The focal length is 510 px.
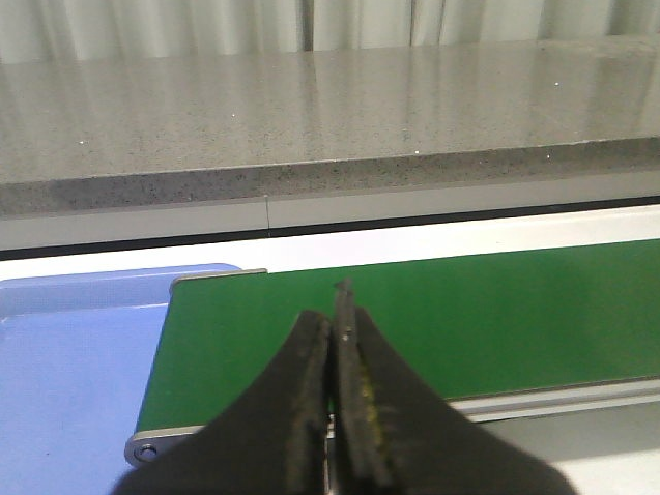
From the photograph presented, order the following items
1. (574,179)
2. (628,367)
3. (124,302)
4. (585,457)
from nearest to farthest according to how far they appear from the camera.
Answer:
(628,367) → (585,457) → (124,302) → (574,179)

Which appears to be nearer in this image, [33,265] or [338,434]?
[338,434]

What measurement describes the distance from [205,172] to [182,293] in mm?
193

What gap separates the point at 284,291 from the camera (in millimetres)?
410

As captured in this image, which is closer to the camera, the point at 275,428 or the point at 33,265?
the point at 275,428

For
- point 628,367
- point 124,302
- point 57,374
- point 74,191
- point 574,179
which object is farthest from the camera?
point 574,179

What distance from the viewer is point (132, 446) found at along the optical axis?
298mm

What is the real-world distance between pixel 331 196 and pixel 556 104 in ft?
1.166

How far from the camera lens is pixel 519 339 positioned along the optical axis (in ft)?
1.162

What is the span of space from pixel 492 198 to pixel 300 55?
1.935 feet

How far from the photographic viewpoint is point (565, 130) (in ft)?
1.986

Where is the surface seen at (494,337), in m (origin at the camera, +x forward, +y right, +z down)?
(0.357, 0.114, 0.062)

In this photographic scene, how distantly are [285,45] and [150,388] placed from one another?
0.875m

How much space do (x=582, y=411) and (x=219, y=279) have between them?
0.282 meters

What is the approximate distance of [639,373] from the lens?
0.324m

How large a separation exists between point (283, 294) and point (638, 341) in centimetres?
25.3

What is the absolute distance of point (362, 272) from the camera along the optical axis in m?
0.427

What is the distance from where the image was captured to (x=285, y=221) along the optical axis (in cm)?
61.0

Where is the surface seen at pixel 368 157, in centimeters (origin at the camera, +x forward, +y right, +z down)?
(56.8, 4.3, -10.1)

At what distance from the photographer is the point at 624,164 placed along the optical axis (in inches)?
23.54

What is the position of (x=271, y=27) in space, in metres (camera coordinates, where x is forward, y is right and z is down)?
(1.027, -0.119, -0.451)

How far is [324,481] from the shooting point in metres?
0.065
